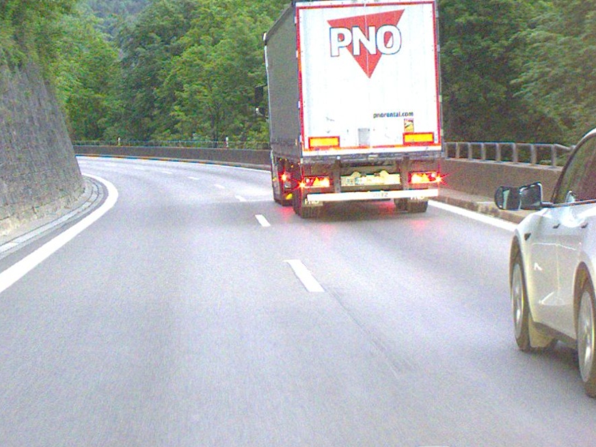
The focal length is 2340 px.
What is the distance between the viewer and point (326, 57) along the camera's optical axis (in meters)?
40.5

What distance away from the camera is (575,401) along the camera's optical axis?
1378 cm

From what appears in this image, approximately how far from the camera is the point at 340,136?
40.6 meters

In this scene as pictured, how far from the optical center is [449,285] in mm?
24130

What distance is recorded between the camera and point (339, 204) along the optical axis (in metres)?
42.9

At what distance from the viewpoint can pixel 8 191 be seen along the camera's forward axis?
40611mm

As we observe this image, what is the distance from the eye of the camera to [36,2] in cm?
5474

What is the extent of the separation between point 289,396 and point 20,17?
4101 cm

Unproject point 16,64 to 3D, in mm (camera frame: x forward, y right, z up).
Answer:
(49224, -5945, 3332)

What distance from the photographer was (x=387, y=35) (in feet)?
133

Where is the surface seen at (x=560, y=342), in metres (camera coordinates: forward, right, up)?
(15.17, 1.69, -0.76)

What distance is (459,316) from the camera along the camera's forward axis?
20883 millimetres

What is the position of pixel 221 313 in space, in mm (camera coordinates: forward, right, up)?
(20973, -684, -800)
